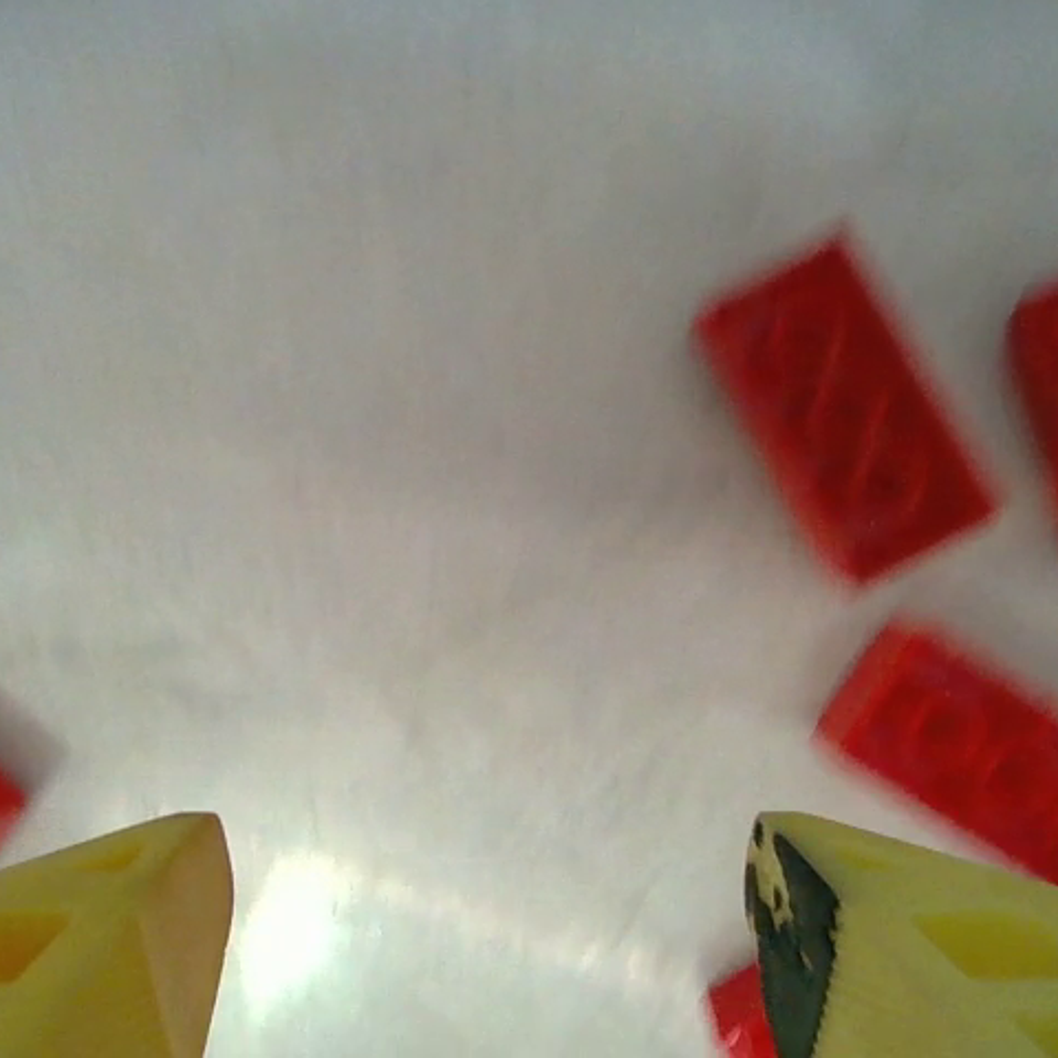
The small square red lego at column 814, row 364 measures 32 millimetres across.
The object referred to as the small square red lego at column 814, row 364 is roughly 61 millimetres long.
